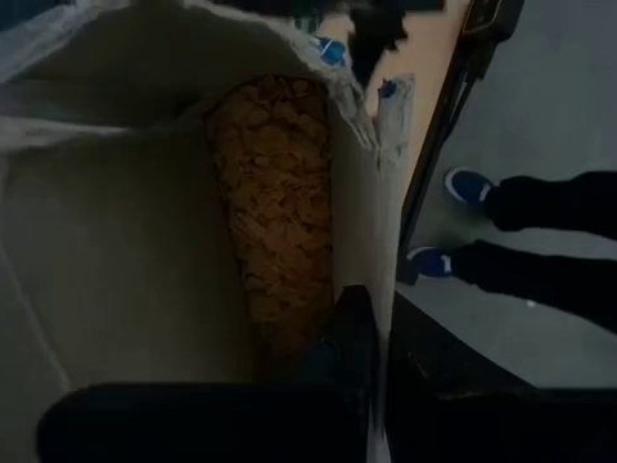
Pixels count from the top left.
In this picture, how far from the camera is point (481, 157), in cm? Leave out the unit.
146.7
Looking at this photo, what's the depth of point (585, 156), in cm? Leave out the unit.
157.7
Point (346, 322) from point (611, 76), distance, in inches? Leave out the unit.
78.7
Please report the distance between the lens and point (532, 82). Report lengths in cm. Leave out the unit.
147.8
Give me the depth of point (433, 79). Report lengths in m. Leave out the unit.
0.417
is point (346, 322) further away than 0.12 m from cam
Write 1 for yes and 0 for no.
0
